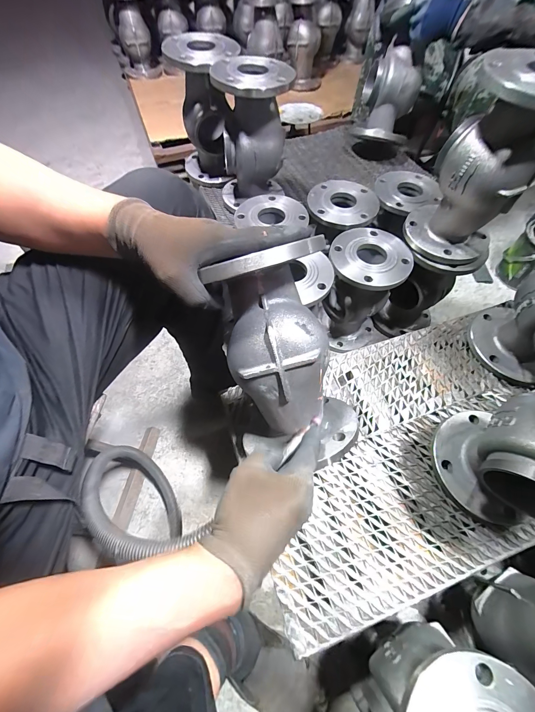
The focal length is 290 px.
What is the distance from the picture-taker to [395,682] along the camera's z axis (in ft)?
1.261

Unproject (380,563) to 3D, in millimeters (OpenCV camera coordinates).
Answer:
(168, 308, 428)

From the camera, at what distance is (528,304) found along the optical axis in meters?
0.494

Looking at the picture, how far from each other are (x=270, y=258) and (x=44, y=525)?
0.376m

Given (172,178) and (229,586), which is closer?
(229,586)

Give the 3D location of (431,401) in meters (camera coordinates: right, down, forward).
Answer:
(0.311, 0.087, 0.547)

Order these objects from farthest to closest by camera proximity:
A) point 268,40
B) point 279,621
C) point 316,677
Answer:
point 268,40 → point 279,621 → point 316,677

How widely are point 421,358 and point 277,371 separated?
15.95 inches

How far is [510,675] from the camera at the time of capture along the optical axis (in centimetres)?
31.1

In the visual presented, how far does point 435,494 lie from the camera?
18.67 inches

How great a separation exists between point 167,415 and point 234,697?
0.537 metres

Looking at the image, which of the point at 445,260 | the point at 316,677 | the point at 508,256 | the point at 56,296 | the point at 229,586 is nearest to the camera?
the point at 229,586

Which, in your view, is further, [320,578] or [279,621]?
[279,621]

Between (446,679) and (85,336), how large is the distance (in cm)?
58.3

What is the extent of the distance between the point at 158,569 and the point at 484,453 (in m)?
0.414

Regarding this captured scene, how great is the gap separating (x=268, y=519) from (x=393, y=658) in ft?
1.253

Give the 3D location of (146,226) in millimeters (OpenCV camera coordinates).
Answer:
(-124, -133, 294)

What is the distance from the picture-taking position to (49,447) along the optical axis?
0.326m

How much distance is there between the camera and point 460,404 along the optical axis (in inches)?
21.49

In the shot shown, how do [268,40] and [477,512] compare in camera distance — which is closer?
[477,512]

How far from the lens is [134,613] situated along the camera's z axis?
20.0cm

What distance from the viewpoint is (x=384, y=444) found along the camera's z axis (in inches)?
20.16

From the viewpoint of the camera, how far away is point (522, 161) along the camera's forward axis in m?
0.467
